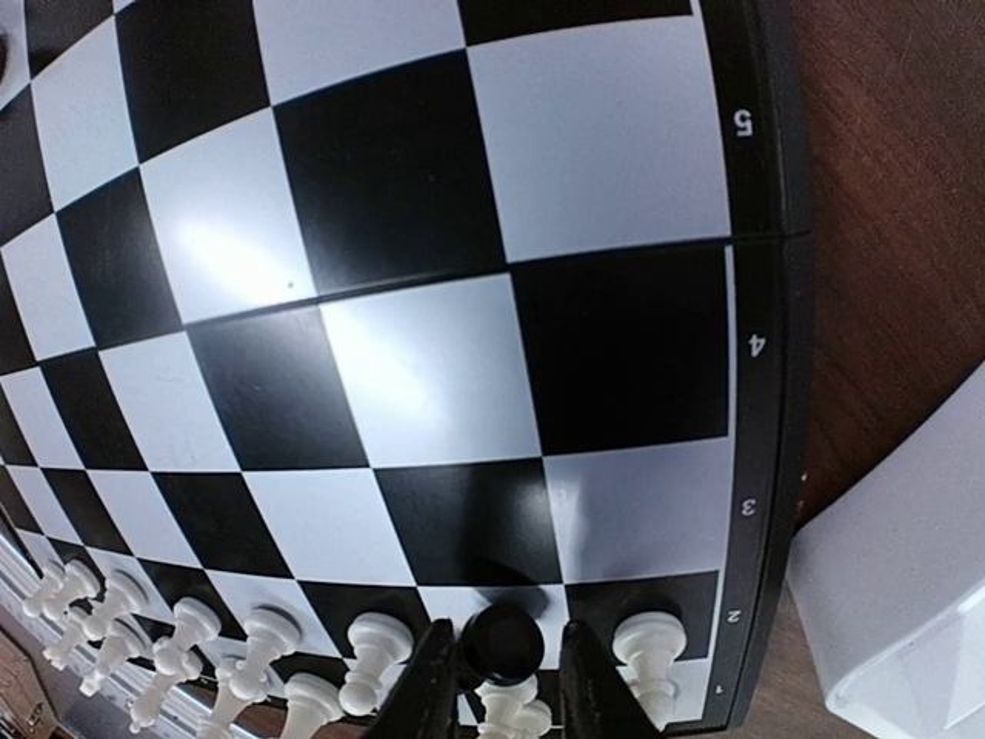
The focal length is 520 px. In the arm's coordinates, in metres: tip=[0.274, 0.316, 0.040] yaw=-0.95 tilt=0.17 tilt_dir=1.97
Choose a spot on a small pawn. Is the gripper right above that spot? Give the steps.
Small pawn: pixel (380, 639)
Where the gripper would land: (508, 645)
Error right in the picture: about -0.031 m
Error up in the picture: about -0.012 m
Picture right, in the arm's axes = (cos(yaw), sin(yaw)) = (cos(-0.95), sin(-0.95)) = (0.582, -0.813)
Picture up, in the arm's axes = (-sin(yaw), cos(yaw)) = (0.813, 0.582)
Move = error right * picture right + error up * picture up = -0.031 * (0.582, -0.813) + (-0.012) * (0.813, 0.582) = (-0.028, 0.018) m
Target = tip + move = (0.274, 0.316) + (-0.028, 0.018) = (0.246, 0.334) m
Length of the move = sqrt((-0.028)^2 + 0.018^2) = 0.033 m
Lined up (within 0.02 m)? 0.033 >= 0.02, so no
